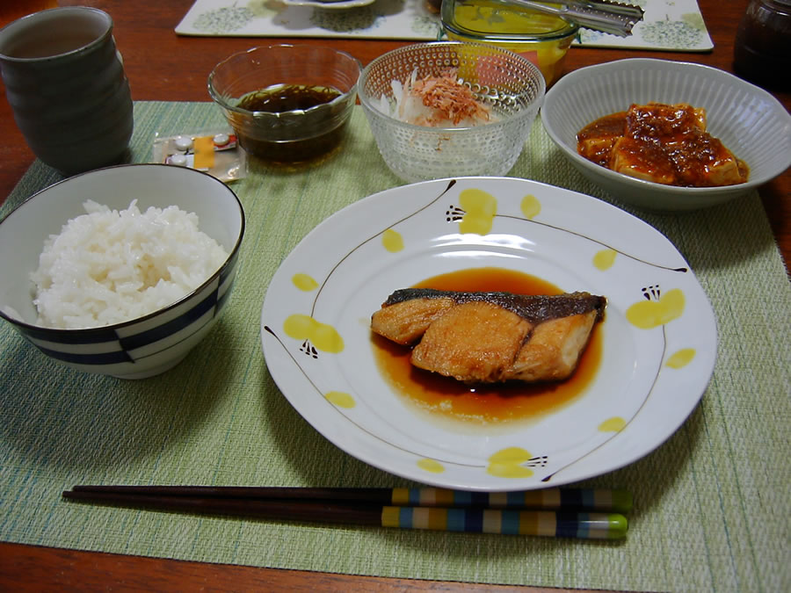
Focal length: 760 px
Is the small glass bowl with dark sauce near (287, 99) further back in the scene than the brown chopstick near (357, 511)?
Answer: yes
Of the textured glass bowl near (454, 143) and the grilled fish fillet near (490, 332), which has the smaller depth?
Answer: I'd say the grilled fish fillet.
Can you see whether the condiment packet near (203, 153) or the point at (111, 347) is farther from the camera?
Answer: I think the condiment packet near (203, 153).
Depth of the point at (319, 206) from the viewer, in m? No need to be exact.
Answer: Looks like 0.46 m.
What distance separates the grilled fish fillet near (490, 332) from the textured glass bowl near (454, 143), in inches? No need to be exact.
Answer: roughly 5 in
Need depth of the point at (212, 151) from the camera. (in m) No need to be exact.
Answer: I'd say 0.50 m.
